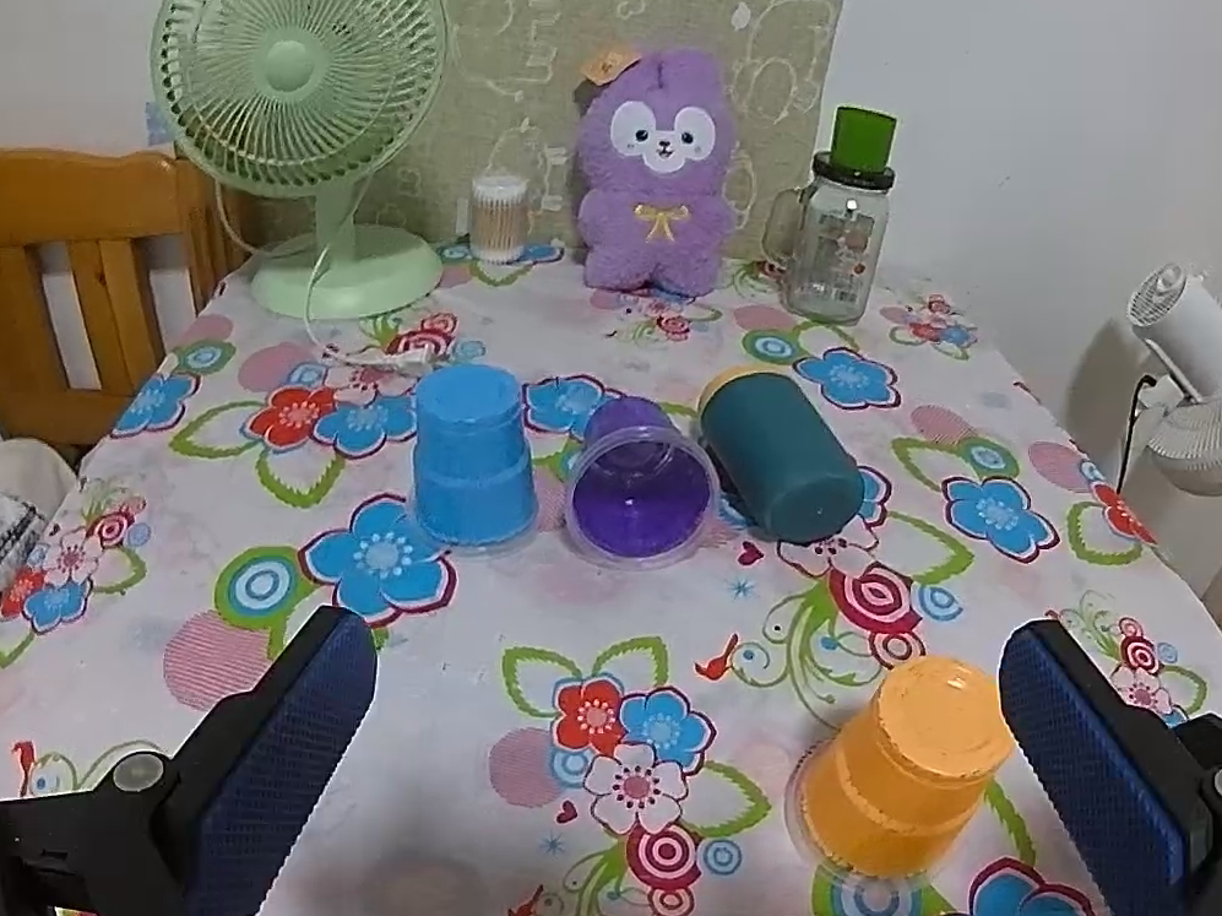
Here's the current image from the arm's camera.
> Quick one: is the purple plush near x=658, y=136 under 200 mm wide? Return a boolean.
True
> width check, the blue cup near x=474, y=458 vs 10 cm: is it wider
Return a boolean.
False
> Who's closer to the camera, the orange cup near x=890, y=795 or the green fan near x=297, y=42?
The orange cup.
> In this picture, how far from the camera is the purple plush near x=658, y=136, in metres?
About 0.626 m.
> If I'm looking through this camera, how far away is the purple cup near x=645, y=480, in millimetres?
About 425 mm.
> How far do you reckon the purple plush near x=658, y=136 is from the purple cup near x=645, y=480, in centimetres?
About 33.9 cm.
